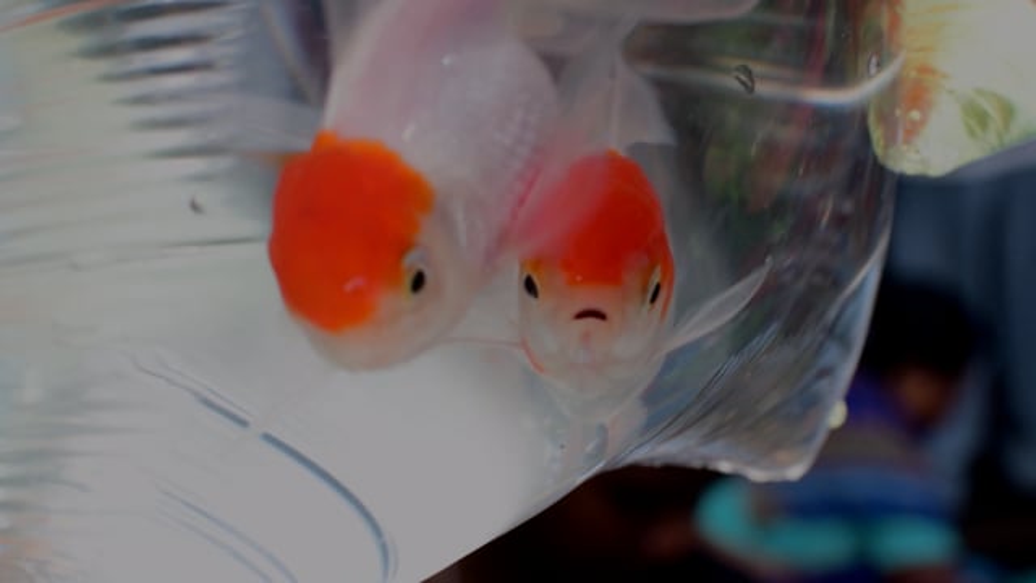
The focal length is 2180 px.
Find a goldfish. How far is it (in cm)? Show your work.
Position in the image: (604, 245)
Edges: (604, 31), (607, 413)
Size in the image = √((607 − 604)² + (413 − 31)²) = 382 px
Actual size ≈ 6.5 cm
Distance from the camera = focal length × actual size ÷ size in the image = 2180 × 6.5 ÷ 382 = 37.1 cm
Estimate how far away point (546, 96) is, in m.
0.378
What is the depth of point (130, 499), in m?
0.392
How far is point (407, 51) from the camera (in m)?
0.363
